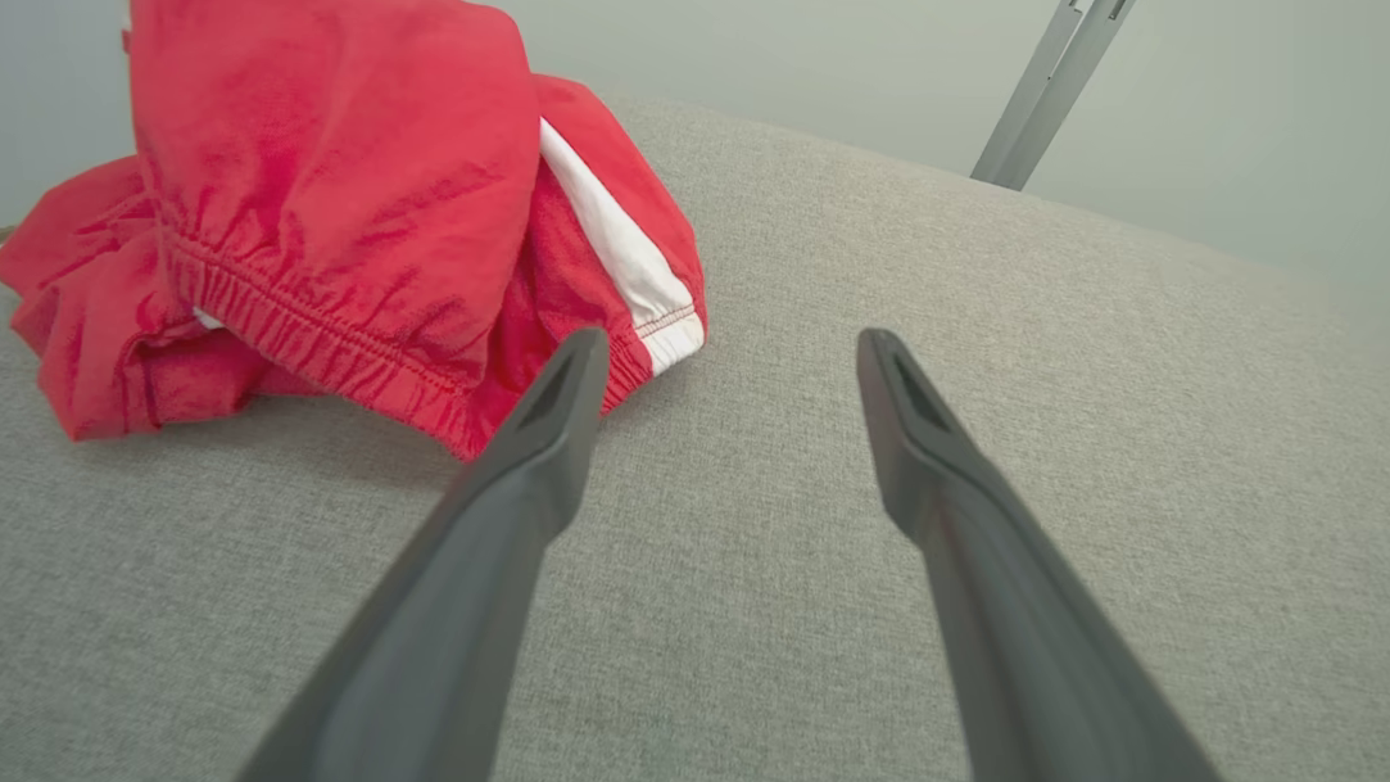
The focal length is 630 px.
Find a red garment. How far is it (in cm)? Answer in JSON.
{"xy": [384, 203], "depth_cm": 17.0}
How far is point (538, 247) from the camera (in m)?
0.21
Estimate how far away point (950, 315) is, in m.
0.32
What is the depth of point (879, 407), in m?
0.09
